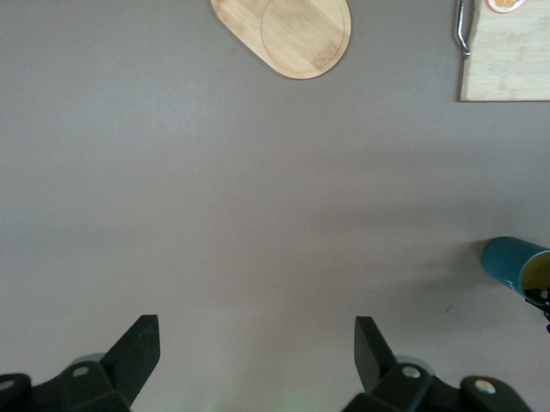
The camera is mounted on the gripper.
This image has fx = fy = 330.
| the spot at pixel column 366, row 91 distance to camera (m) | 0.503 |
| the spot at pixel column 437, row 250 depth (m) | 0.561 |
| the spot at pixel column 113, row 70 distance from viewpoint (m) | 0.503 |
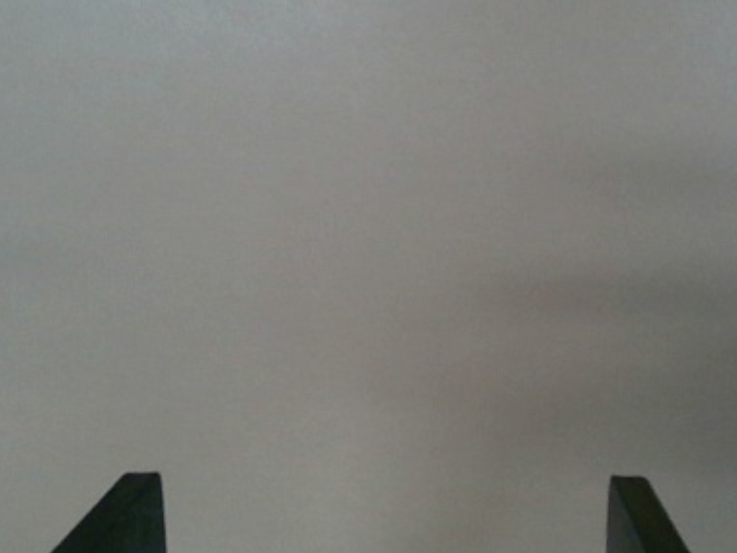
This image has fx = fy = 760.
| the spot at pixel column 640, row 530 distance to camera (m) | 0.126 |
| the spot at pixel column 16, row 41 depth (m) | 0.586 |
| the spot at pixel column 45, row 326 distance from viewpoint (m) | 0.649 |
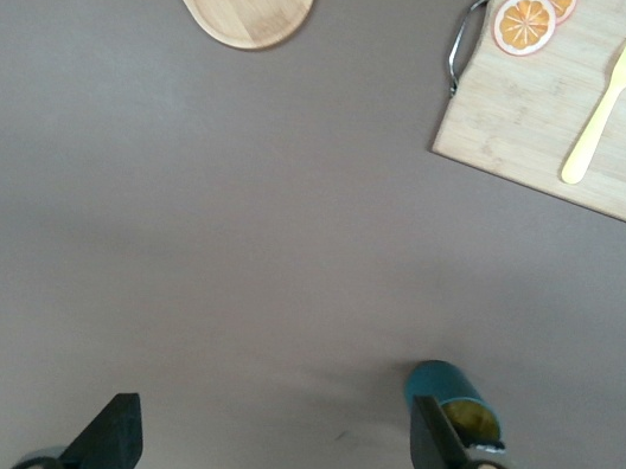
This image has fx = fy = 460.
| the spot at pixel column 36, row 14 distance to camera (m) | 0.490 |
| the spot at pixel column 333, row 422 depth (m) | 0.549 |
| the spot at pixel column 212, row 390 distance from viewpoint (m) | 0.545 |
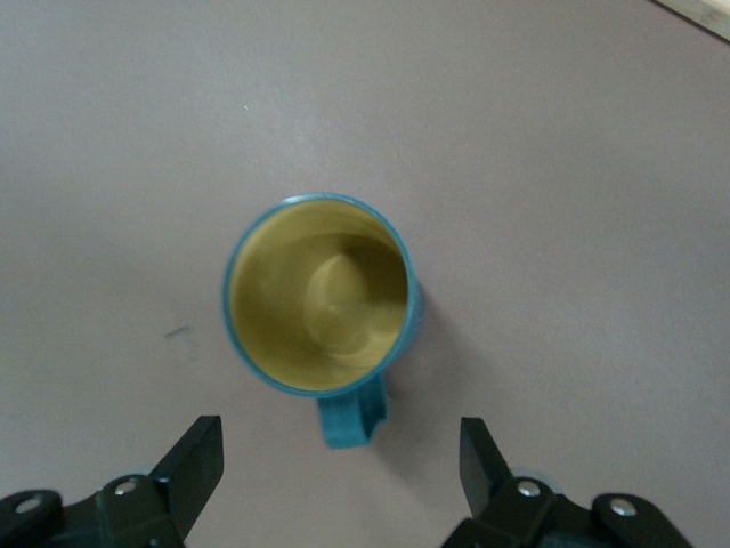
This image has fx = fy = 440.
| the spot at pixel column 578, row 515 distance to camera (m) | 0.104 |
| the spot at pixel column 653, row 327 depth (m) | 0.241 |
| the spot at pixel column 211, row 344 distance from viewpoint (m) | 0.286 |
